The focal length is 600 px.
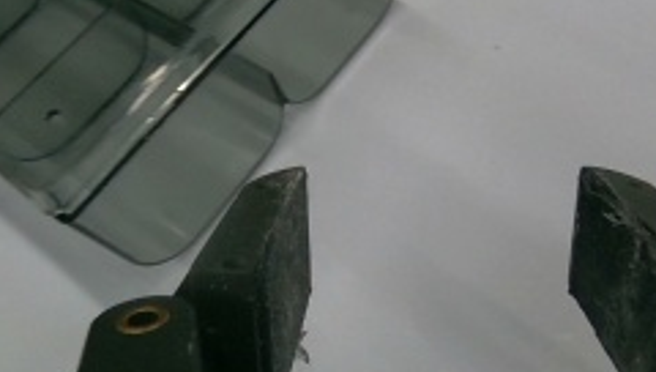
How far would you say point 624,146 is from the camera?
15.7 centimetres

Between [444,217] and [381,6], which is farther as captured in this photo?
[381,6]

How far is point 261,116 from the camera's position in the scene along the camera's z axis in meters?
0.171

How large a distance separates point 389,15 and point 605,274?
13.9 cm

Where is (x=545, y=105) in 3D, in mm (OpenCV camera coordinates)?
(64, -24, 169)

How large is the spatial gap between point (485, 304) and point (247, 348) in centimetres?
9.3

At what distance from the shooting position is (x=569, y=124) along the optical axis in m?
0.164

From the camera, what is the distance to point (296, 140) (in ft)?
0.605

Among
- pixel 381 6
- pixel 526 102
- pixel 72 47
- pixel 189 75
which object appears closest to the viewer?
pixel 189 75

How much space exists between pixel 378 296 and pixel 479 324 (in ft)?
0.089

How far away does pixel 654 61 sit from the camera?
16.7cm

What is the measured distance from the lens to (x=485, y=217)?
0.158 meters

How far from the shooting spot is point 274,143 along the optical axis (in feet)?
0.610

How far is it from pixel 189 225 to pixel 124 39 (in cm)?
7.4

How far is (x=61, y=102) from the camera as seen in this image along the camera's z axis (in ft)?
0.686

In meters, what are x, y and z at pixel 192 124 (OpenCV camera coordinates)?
(-0.032, -0.015, 0.149)

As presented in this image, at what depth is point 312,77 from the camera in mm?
182

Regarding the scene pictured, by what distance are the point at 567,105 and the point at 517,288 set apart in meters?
0.058

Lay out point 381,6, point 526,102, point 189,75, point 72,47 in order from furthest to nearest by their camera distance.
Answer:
point 72,47 → point 381,6 → point 526,102 → point 189,75

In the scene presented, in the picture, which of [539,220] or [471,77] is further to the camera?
[471,77]

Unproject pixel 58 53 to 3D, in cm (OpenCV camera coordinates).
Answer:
(-9.4, -4.7, 22.0)

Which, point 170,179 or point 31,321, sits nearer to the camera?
point 170,179
